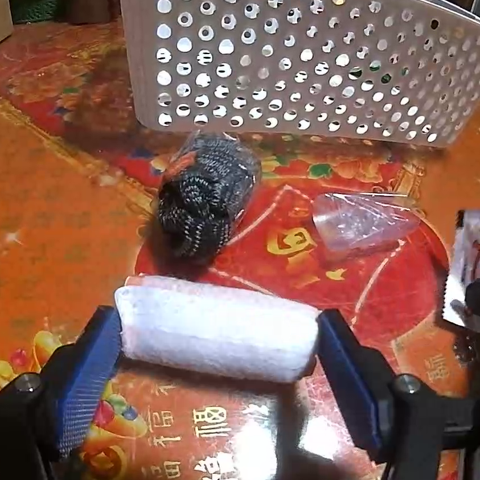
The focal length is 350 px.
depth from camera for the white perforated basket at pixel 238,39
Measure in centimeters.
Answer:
The white perforated basket at pixel 238,39 sits about 16.9cm away.
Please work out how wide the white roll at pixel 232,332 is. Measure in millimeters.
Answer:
30mm
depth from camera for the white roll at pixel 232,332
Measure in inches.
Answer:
Roughly 4.2in from the viewpoint.
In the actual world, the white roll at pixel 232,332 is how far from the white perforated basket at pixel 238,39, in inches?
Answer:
I'd say 5.7in.
